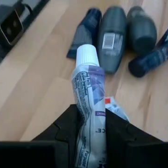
Checking the white travel tube near (86, 88) against the spot at (145, 73), the one with less depth is the white travel tube near (86, 88).
The spot at (39, 125) lies at roughly 7.5 inches from the camera.
The range from the camera to the spot at (97, 77) is 3.5 inches.
Relative to the camera, the spot at (91, 24) sits at a depth of 10.0 inches.
The distance of the white travel tube near (86, 88) from the spot at (163, 95) is about 7.2 inches.
Straight-line distance, the spot at (85, 55) to the spot at (89, 111): 1.6 inches.
